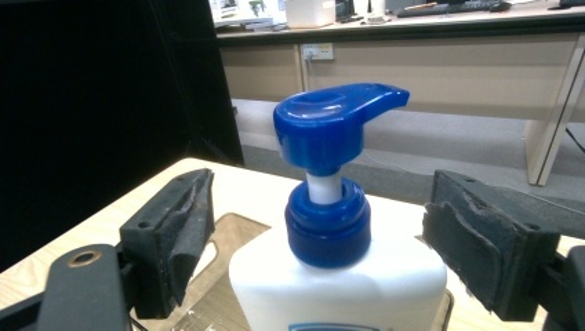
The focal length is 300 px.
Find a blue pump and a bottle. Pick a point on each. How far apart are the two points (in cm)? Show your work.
Blue pump: pixel (322, 116), depth ≈ 9.5 cm
Bottle: pixel (330, 276), depth ≈ 12.3 cm
Offset across the image ≈ 6.1 cm
Depth offset = 12.3 − 9.5 = 2.8 cm
Total distance = √(offset across the image² + depth offset²) = √(6.1² + 2.8²) = 6.7 cm
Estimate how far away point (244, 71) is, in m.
1.821
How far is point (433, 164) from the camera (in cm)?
160.2
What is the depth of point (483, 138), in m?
1.756
